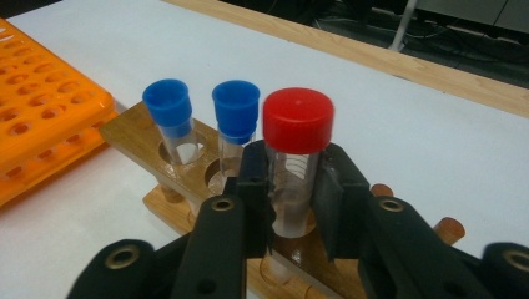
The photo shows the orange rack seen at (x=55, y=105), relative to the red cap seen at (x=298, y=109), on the left.
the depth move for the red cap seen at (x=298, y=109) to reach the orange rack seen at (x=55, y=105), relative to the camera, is farther
